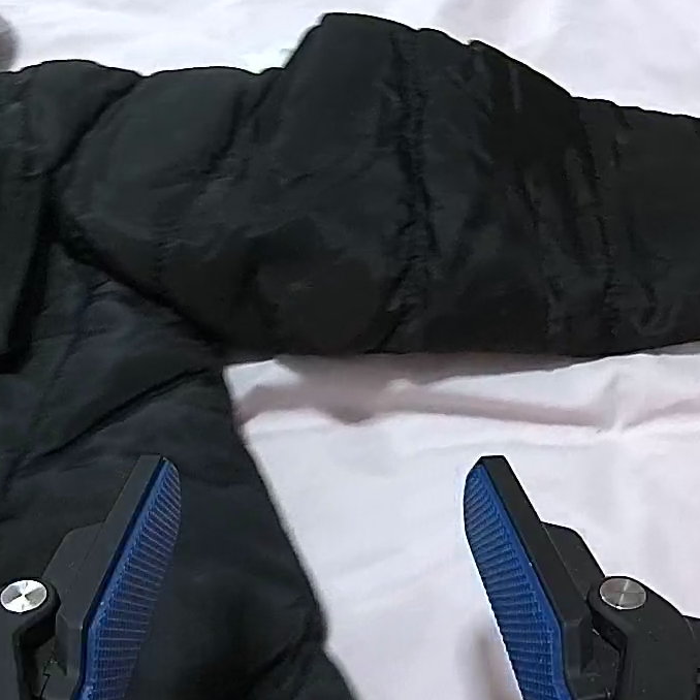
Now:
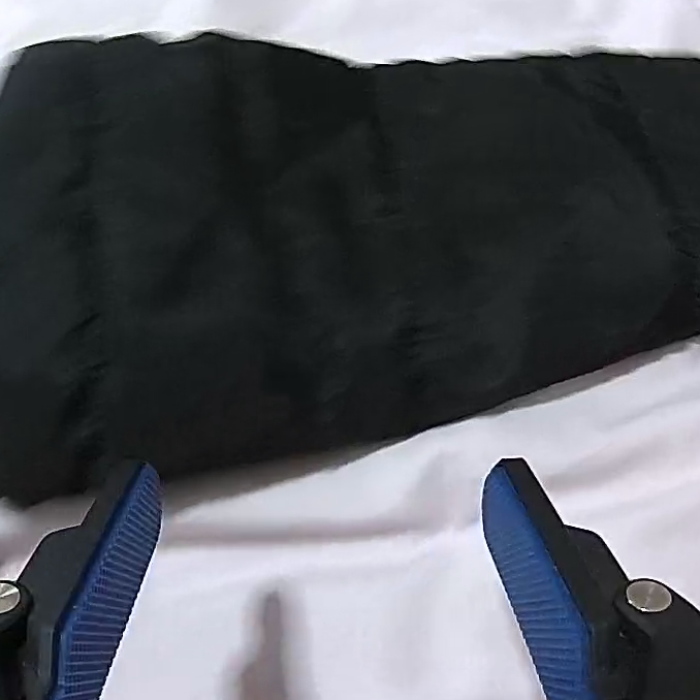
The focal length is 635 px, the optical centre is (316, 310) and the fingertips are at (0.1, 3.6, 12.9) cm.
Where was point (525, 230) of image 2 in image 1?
[682, 236]
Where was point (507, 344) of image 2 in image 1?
[668, 308]
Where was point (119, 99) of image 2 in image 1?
[429, 76]
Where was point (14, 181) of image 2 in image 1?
[343, 113]
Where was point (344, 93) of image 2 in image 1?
[567, 113]
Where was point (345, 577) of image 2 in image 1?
[550, 447]
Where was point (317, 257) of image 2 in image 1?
[551, 223]
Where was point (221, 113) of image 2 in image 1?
[496, 106]
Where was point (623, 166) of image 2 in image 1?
out of view
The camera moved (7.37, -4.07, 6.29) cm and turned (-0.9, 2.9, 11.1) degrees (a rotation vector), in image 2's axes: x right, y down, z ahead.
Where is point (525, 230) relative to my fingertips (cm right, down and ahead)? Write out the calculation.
In image 1: (682, 236)
Lens distortion: too large to triangulate
Depth ≈ 18.9 cm
Right of the camera ≈ 6.5 cm
Down from the camera ≈ -2.5 cm
Offset = (right, down, depth) - fingertips = (6.5, -2.5, 18.9) - (0.1, 3.6, 12.9) = (6.4, -6.1, 6.0) cm
Between the fingers? no
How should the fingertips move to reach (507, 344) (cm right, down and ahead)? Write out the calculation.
In image 1: (668, 308)
Lens distortion: too large to triangulate
Depth ≈ 17.6 cm
Right of the camera ≈ 5.5 cm
Down from the camera ≈ 1.0 cm
Offset = (right, down, depth) - fingertips = (5.5, 1.0, 17.6) - (0.1, 3.6, 12.9) = (5.4, -2.6, 4.7) cm
Between the fingers? no
